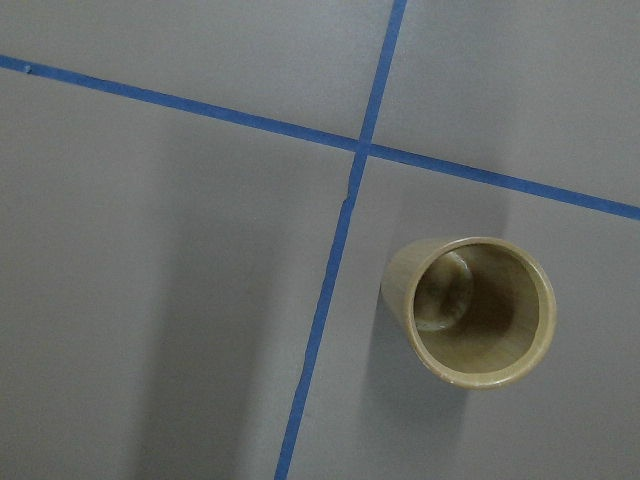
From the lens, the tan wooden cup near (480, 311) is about 35.7 centimetres away.
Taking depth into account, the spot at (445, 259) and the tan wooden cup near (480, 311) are 4.9 centimetres apart.
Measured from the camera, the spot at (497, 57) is 37.6 centimetres away.
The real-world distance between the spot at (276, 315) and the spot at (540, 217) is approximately 23.0 centimetres.
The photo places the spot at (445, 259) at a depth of 37.7 centimetres.
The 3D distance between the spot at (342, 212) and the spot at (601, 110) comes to 22.6 centimetres.
